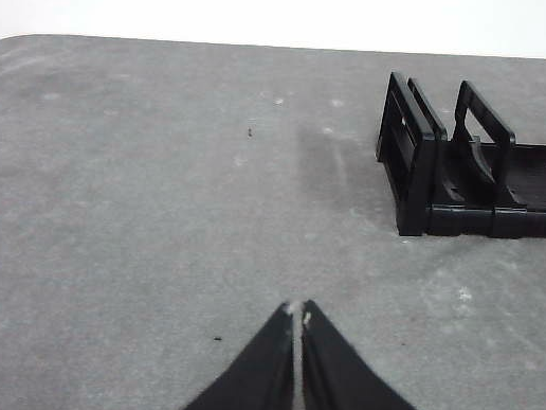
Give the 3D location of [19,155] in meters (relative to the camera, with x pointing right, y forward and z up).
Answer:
(-0.212, 0.416, 0.042)

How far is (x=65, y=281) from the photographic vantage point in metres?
0.294

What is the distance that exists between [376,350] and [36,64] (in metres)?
0.541

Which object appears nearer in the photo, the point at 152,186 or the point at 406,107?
the point at 406,107

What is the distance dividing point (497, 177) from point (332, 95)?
0.846 feet

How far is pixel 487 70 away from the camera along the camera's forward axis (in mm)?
645

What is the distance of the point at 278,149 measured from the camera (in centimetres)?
43.9

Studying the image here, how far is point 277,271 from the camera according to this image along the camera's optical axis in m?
0.304

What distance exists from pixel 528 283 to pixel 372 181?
14.3 centimetres

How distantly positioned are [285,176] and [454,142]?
5.96 inches

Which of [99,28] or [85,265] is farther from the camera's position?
[99,28]

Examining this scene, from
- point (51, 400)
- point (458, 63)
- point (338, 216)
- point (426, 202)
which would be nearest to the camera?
point (51, 400)

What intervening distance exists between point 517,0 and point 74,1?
0.616 m

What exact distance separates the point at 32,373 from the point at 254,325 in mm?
110

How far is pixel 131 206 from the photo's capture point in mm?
358

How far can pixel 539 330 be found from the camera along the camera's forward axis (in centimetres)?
26.9

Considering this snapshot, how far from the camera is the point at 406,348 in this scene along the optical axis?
0.257 metres

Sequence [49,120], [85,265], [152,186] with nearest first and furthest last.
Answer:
[85,265], [152,186], [49,120]

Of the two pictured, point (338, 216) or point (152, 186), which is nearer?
point (338, 216)

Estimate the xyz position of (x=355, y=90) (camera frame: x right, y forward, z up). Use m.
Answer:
(0.098, 0.567, 0.136)

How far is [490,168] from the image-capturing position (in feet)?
1.205

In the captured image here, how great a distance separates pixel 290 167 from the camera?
412 millimetres

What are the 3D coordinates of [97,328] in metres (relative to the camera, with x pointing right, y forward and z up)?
(-0.093, 0.264, -0.066)
